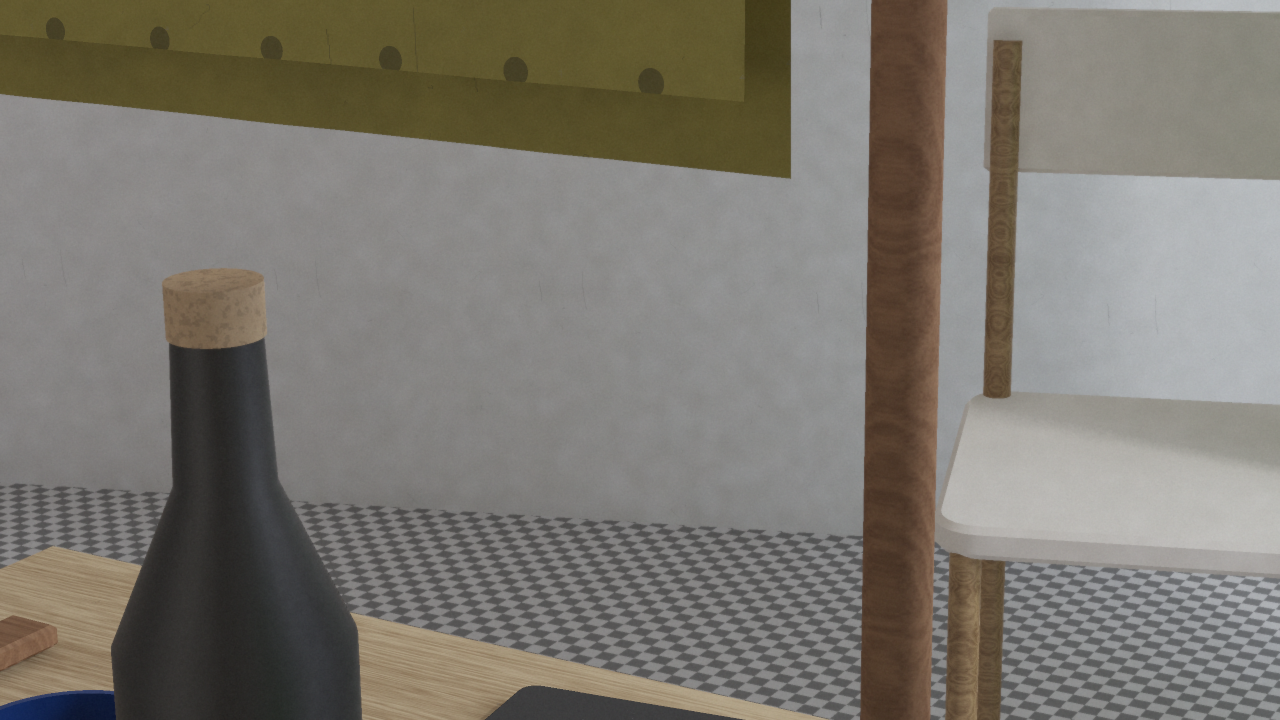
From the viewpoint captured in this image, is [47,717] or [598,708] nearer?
[47,717]

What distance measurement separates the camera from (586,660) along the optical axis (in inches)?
116.60

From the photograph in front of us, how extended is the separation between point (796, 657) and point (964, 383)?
0.525 meters

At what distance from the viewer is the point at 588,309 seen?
132.52 inches

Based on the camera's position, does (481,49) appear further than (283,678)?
Yes

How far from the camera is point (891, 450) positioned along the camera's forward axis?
83.5 cm

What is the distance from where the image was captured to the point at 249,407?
28.25 inches

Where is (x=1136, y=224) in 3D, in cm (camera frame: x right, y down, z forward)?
(65.4, -17.8, 317.4)

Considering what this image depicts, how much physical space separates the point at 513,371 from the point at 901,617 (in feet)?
8.463

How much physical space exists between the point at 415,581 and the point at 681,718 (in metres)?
2.140

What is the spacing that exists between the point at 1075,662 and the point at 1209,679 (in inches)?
6.32

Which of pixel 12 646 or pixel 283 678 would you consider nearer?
pixel 283 678

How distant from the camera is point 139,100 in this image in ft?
3.334

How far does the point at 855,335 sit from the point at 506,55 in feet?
8.038

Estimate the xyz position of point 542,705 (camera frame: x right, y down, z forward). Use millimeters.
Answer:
(-46, 162, 1129)

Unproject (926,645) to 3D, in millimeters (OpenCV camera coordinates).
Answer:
(102, 102, 859)

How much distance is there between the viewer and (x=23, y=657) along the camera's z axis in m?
1.198

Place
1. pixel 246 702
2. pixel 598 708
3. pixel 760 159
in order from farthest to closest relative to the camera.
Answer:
pixel 598 708
pixel 760 159
pixel 246 702

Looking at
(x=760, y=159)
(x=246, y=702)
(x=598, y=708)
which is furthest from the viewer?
(x=598, y=708)

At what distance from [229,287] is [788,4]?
24.4 centimetres

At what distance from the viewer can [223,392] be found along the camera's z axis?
0.712 m

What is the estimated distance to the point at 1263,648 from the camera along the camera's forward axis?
2.974m

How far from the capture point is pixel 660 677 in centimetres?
290.9
